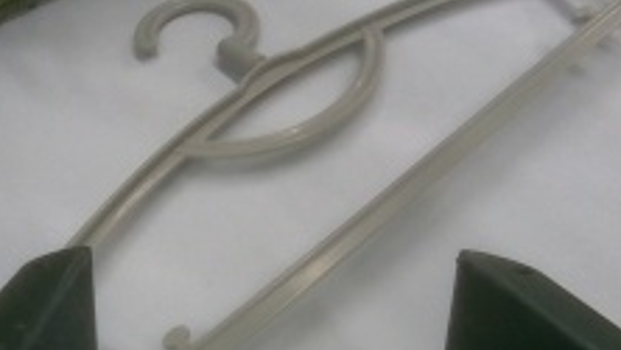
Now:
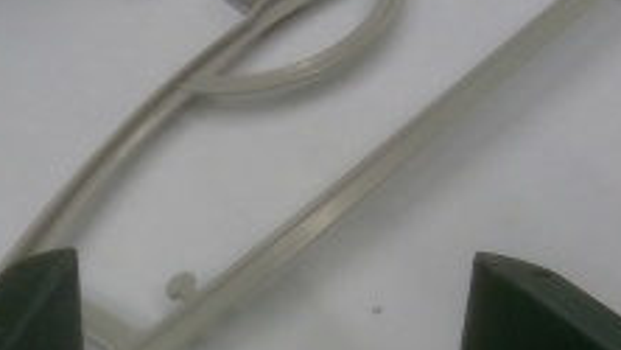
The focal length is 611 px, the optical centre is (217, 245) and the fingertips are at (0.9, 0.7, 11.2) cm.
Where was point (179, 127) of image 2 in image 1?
[174, 188]
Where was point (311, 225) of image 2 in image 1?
[304, 278]
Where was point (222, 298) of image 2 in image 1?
[216, 349]
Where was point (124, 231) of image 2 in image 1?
[123, 285]
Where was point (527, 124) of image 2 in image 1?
[494, 189]
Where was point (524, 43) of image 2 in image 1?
[490, 117]
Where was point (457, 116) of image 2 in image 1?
[430, 182]
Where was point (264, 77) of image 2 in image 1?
[256, 141]
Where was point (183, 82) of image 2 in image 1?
[179, 145]
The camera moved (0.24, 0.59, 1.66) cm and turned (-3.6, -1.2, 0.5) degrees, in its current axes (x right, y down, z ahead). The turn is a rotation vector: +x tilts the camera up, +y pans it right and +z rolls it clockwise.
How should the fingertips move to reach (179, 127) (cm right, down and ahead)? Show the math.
Same point in image 1: (174, 188)
Lens distortion: small
With the camera's turn undone = (174, 188) rotated by (3.6, 1.2, -0.5) degrees = (186, 149)
Disparity in y = 149 - 127 = 22 px
Pixels from centre = 149 - 245 = -96 px
Depth = (focal length * move down - pixels from centre * move ahead) / disparity = (611 * 0.59 - (-96) * 1.66) / 22 = (360.49 - (-159.36)) / 22 = 519.85 / 22 = 23.6 cm
Right of the camera = (x - centre x) * depth / focal length = (179 - 217) * 23.6 / 611 = -1.5 cm
Down from the camera = (y - centre y) * depth / focal length = (127 - 245) * 23.6 / 611 = -4.6 cm
Offset = (right, down, depth) - fingertips = (-1.5, -4.6, 23.6) - (0.9, 0.7, 11.2) = (-2.4, -5.3, 12.4) cm
Between the fingers? no
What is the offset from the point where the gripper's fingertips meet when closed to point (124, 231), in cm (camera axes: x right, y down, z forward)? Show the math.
Same point in image 1: (123, 285)
Lens distortion: small
With the camera's turn undone = (123, 285) rotated by (3.6, 1.2, -0.5) degrees = (136, 247)
Disparity in y = 247 - 231 = 16 px
Pixels from centre = 247 - 245 = 2 px
Depth = (focal length * move down - pixels from centre * move ahead) / disparity = (611 * 0.59 - 2 * 1.66) / 16 = (360.49 - 3.32) / 16 = 357.17 / 16 = 22.3 cm
Right of the camera = (x - centre x) * depth / focal length = (124 - 217) * 22.3 / 611 = -3.4 cm
Down from the camera = (y - centre y) * depth / focal length = (231 - 245) * 22.3 / 611 = -0.5 cm
Offset = (right, down, depth) - fingertips = (-3.4, -0.5, 22.3) - (0.9, 0.7, 11.2) = (-4.3, -1.2, 11.1) cm
Between the fingers? no
